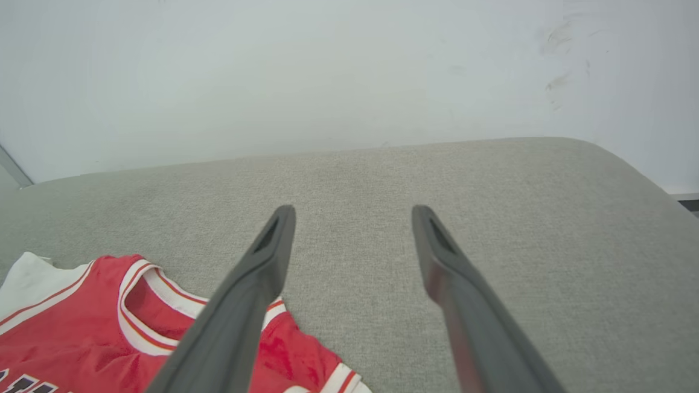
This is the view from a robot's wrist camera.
Operator: Please tell me the depth of the garment at (x=55, y=327) as seen from the camera. Tell me briefly.
Robot: It's about 9.7 in away.
Operator: The point at (x=506, y=168) is how far from the camera? Tell me briefly.
Robot: It's about 15.2 in away.
Operator: Let me know the depth of the point at (x=632, y=103). Tell me briefly.
Robot: Around 23.1 in.
Operator: Checking: how far is the point at (x=63, y=299) from my camera right now? Tell me briefly.
Robot: Depth: 10.9 in.
Operator: Which is nearer in depth, the point at (x=87, y=220) or the point at (x=338, y=46)? Tell me briefly.
Robot: I'd say the point at (x=87, y=220).
Operator: Looking at this photo, what's the depth of the point at (x=232, y=170)? Tell me briefly.
Robot: Looks like 18.6 in.
Operator: Please determine how far apart the point at (x=506, y=168) and the garment at (x=55, y=327) are. Tell me briefly.
Robot: Approximately 20.1 in.
Operator: Please tell me the depth of the point at (x=70, y=249) as seen from the camera. Tell me briefly.
Robot: It's 13.6 in away.
